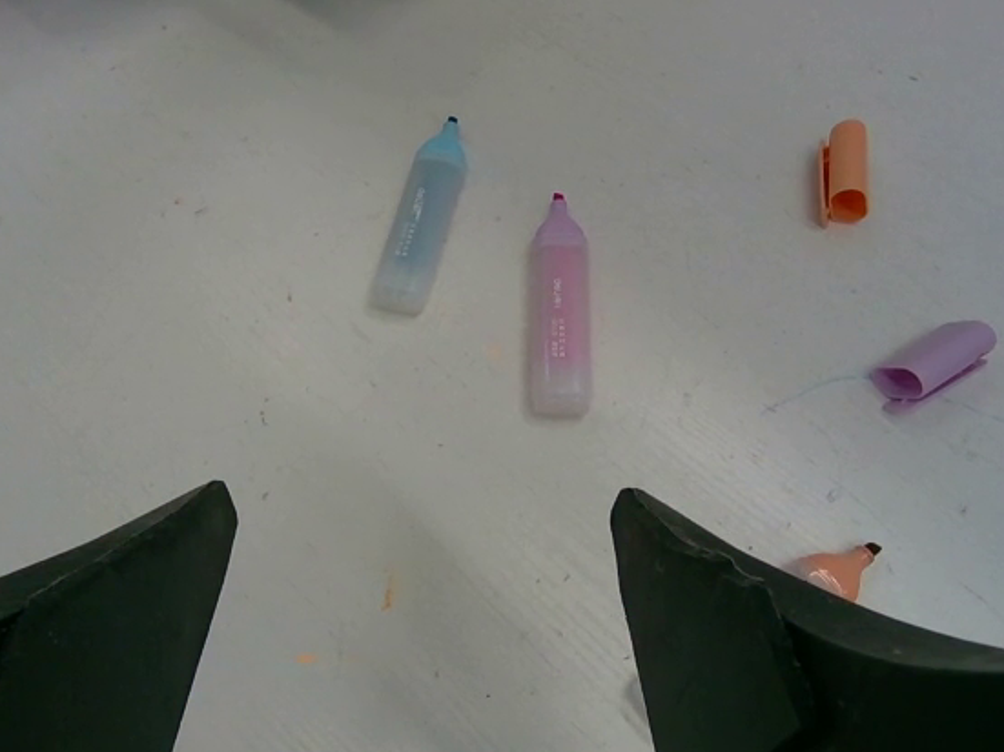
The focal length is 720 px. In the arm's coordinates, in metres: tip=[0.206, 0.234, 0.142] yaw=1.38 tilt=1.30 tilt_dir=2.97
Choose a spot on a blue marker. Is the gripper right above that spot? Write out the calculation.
Blue marker: at (403, 283)
Spot straight below the gripper: (455, 604)
Gap right in the picture ≈ -0.022 m
Gap up in the picture ≈ 0.131 m
Picture right, in the arm's axes = (cos(yaw), sin(yaw)) = (cos(1.38), sin(1.38)) = (0.190, 0.982)
Picture up, in the arm's axes = (-sin(yaw), cos(yaw)) = (-0.982, 0.190)
Move = gap right × picture right + gap up × picture up = -0.022 × (0.190, 0.982) + 0.131 × (-0.982, 0.190) = (-0.133, 0.003) m
Target = tip + move = (0.206, 0.234) + (-0.133, 0.003) = (0.073, 0.237) m
Length of the move = √((-0.133)² + 0.003²) = 0.133 m
Lined up (within 0.02 m)? 0.133 ≥ 0.02, so no
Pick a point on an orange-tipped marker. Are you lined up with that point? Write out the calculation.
Orange-tipped marker: at (837, 574)
Spot straight below the gripper: (455, 604)
Gap right in the picture ≈ 0.137 m
Gap up in the picture ≈ 0.009 m
Picture right, in the arm's axes = (cos(yaw), sin(yaw)) = (cos(1.38), sin(1.38)) = (0.190, 0.982)
Picture up, in the arm's axes = (-sin(yaw), cos(yaw)) = (-0.982, 0.190)
Move = gap right × picture right + gap up × picture up = 0.137 × (0.190, 0.982) + 0.009 × (-0.982, 0.190) = (0.017, 0.136) m
Target = tip + move = (0.206, 0.234) + (0.017, 0.136) = (0.223, 0.370) m
Length of the move = √(0.017² + 0.136²) = 0.137 m
Lined up (within 0.02 m)? 0.137 ≥ 0.02, so no
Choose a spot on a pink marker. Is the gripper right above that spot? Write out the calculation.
Pink marker: at (562, 337)
Spot straight below the gripper: (455, 604)
Gap right in the picture ≈ 0.043 m
Gap up in the picture ≈ 0.103 m
Picture right, in the arm's axes = (cos(yaw), sin(yaw)) = (cos(1.38), sin(1.38)) = (0.190, 0.982)
Picture up, in the arm's axes = (-sin(yaw), cos(yaw)) = (-0.982, 0.190)
Move = gap right × picture right + gap up × picture up = 0.043 × (0.190, 0.982) + 0.103 × (-0.982, 0.190) = (-0.093, 0.062) m
Target = tip + move = (0.206, 0.234) + (-0.093, 0.062) = (0.113, 0.296) m
Length of the move = √((-0.093)² + 0.062²) = 0.112 m
Lined up (within 0.02 m)? 0.112 ≥ 0.02, so no
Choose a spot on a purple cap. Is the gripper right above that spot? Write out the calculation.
Purple cap: at (953, 350)
Spot straight below the gripper: (455, 604)
Gap right in the picture ≈ 0.188 m
Gap up in the picture ≈ 0.089 m
Picture right, in the arm's axes = (cos(yaw), sin(yaw)) = (cos(1.38), sin(1.38)) = (0.190, 0.982)
Picture up, in the arm's axes = (-sin(yaw), cos(yaw)) = (-0.982, 0.190)
Move = gap right × picture right + gap up × picture up = 0.188 × (0.190, 0.982) + 0.089 × (-0.982, 0.190) = (-0.052, 0.202) m
Target = tip + move = (0.206, 0.234) + (-0.052, 0.202) = (0.154, 0.436) m
Length of the move = √((-0.052)² + 0.202²) = 0.209 m
Lined up (within 0.02 m)? 0.209 ≥ 0.02, so no
